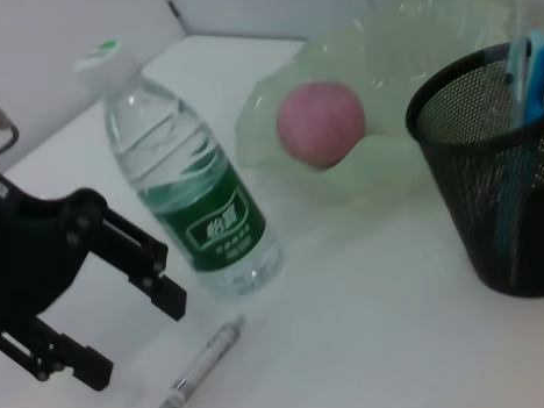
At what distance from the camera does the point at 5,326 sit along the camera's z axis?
37.6 cm

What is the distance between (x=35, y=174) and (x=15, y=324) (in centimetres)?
47.0

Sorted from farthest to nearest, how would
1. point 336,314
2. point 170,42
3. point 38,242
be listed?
1. point 170,42
2. point 336,314
3. point 38,242

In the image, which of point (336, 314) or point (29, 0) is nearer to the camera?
point (336, 314)

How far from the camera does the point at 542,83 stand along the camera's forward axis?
1.061 feet

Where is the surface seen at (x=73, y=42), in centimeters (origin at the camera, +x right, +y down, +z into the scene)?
(-24.6, -20.2, 89.6)

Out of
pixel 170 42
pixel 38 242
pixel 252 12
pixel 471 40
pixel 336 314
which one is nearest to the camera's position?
pixel 38 242

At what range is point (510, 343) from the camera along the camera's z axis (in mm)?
342

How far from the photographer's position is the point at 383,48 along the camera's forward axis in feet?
1.89

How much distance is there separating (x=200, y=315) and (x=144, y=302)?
0.06 metres

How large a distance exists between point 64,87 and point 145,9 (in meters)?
0.15

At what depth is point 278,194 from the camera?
54.8 cm

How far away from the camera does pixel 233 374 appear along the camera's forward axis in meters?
0.42

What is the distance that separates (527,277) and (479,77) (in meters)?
0.10

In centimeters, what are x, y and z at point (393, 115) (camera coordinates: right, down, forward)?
(9.7, -7.0, 55.3)

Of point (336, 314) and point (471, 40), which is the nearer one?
point (336, 314)

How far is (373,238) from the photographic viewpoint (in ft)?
1.49

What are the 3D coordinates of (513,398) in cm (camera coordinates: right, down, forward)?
(11.0, 8.9, 32.0)

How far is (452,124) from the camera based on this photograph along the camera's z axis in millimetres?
368

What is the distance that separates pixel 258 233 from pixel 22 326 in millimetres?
150

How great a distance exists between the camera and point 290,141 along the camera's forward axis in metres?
0.52

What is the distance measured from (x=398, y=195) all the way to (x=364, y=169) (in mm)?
39

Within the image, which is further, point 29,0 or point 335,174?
point 29,0
